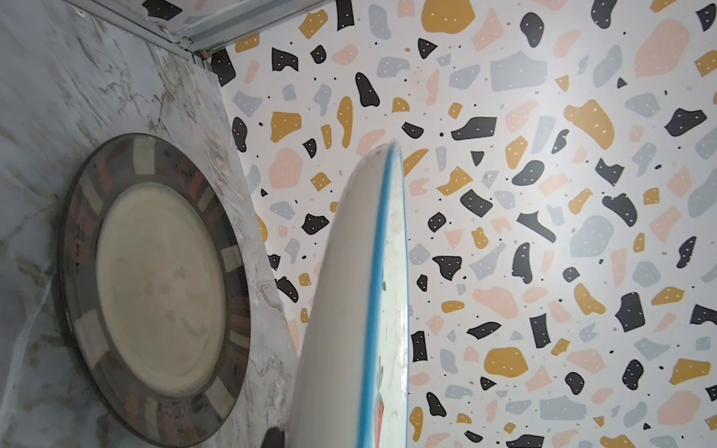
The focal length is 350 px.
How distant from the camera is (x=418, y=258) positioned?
1.924ft

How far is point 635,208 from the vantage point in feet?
1.869

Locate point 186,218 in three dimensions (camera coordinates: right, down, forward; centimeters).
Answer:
(-15.7, -0.4, 30.3)

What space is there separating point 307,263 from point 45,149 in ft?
1.396

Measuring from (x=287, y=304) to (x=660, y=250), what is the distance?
0.561 meters

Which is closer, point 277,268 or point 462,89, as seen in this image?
point 462,89

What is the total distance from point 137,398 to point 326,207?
40.6 centimetres

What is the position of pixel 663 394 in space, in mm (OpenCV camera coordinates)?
(471, 253, 622)

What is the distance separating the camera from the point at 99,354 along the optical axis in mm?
172

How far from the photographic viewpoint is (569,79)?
53.8cm

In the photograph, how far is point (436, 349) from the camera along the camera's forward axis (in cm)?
61.5

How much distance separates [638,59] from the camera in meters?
0.533

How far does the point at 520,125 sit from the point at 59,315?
567mm

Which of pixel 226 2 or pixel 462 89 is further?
pixel 462 89

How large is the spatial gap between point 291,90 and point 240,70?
84 mm

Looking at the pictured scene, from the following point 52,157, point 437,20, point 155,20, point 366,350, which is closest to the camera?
point 366,350

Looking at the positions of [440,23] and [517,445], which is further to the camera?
[517,445]

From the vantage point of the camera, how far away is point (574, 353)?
0.612 meters

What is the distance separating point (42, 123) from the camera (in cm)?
19.4

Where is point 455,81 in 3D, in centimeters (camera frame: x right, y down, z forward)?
(12.9, -18.3, 53.7)

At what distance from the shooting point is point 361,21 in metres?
0.522

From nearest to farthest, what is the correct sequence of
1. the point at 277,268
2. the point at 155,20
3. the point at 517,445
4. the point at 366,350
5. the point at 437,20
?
the point at 366,350 → the point at 155,20 → the point at 437,20 → the point at 277,268 → the point at 517,445

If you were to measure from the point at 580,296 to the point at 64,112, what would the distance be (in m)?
0.674
